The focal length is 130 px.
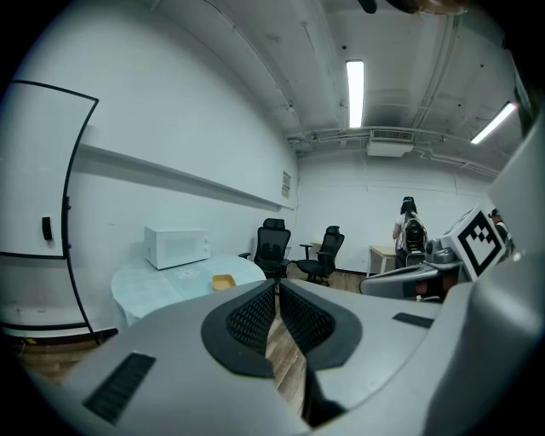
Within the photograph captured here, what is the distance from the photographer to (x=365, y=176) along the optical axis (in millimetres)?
2709

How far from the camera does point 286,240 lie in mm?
1863

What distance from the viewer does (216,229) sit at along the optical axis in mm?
1494

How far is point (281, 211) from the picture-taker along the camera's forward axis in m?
2.924

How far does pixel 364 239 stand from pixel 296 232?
5.595 ft

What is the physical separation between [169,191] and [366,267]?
12.507 feet

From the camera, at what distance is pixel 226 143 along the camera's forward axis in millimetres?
1318

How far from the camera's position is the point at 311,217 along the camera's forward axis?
127.99 inches

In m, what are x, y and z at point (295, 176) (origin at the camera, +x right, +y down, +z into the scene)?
(0.590, -1.109, 3.374)

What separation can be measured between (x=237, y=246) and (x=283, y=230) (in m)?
0.727

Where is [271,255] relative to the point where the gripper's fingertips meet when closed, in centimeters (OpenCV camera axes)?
(-5.2, 50.8, 175.3)

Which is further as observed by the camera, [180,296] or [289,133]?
[289,133]

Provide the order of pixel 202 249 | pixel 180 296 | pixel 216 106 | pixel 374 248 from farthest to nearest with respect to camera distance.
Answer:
pixel 374 248 → pixel 216 106 → pixel 202 249 → pixel 180 296

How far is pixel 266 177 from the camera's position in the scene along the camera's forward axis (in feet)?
6.947

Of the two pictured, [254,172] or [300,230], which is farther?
[300,230]

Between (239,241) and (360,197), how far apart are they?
2875mm

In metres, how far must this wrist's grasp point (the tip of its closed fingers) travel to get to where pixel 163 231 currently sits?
0.872

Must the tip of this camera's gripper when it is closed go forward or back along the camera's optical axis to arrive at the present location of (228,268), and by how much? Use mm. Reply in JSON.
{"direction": "forward", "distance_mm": 777}

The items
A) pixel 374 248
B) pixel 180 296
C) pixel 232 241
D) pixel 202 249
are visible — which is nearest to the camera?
pixel 180 296

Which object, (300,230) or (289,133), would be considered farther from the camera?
(300,230)

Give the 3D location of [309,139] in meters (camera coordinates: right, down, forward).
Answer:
(0.821, -1.821, 2.662)

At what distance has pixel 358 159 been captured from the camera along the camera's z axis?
9.128ft

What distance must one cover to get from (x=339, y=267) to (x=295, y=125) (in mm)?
3420

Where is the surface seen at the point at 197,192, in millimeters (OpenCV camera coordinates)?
(-811, -262, 1240)

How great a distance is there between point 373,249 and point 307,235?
156.8cm

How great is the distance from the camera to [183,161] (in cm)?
92.9

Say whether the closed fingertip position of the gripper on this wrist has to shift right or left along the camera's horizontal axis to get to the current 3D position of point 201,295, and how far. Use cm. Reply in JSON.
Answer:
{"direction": "left", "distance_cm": 35.9}
